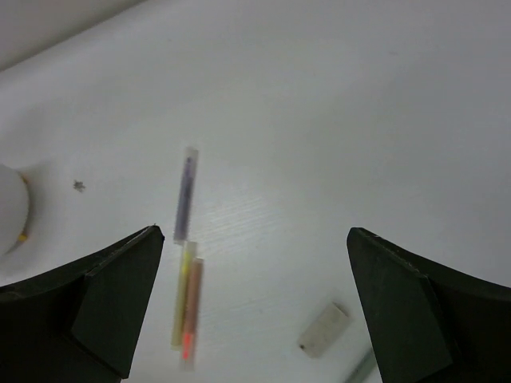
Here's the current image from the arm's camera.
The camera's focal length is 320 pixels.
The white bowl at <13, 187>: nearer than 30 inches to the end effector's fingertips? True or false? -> True.
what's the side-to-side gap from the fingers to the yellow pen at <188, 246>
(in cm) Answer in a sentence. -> Centering the tool tip on the yellow pen at <188, 246> calls for a sideways translation of 7.5 centimeters to the left.
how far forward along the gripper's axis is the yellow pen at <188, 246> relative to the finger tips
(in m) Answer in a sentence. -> Along the gripper's pointing direction, the yellow pen at <188, 246> lies ahead of the fingertips by 0.108 meters.
